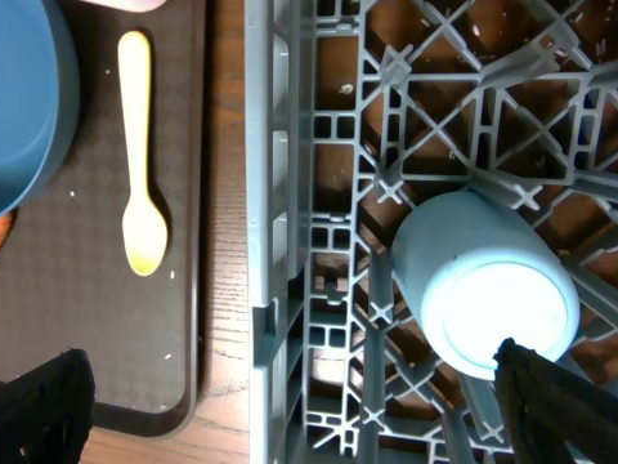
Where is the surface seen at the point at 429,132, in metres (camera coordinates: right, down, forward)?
(0.066, -0.055, 0.234)

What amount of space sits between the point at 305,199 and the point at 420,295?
10.1 cm

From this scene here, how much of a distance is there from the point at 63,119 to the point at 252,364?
0.625 feet

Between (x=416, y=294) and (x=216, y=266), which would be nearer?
(x=416, y=294)

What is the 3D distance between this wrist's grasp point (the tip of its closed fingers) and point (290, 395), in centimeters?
18.7

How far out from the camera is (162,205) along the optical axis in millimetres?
286

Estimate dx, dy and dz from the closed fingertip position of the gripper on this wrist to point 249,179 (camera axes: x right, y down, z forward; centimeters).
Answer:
(-1.9, -5.6, 7.8)

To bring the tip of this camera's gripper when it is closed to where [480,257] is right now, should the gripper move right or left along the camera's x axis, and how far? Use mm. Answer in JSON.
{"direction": "right", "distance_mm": 70}

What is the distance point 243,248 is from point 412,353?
135 mm

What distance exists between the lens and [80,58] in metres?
0.270

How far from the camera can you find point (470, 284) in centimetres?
16.2

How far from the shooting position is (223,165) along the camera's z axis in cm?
27.5

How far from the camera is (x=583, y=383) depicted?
0.251 ft

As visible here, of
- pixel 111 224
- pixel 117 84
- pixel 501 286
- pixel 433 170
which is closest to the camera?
pixel 501 286

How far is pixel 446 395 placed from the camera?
0.945 ft

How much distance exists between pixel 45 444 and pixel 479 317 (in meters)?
0.145

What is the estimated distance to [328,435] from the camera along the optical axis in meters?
0.295

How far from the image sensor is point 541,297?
0.159 metres

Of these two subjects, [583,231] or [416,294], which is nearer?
[416,294]

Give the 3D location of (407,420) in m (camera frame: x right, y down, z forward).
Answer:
(0.068, 0.131, 0.295)

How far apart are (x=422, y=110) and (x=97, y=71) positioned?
0.212 meters

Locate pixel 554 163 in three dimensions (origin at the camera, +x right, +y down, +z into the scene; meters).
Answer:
(0.136, -0.038, 0.238)

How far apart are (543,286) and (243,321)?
7.86 inches

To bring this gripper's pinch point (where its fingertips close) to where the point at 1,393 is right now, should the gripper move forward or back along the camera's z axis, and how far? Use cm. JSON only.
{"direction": "back", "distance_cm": 2.7}

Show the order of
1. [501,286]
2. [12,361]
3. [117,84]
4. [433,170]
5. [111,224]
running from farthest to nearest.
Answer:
[12,361] → [111,224] → [117,84] → [433,170] → [501,286]

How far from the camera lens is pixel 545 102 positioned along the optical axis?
0.234 m

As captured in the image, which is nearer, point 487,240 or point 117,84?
point 487,240
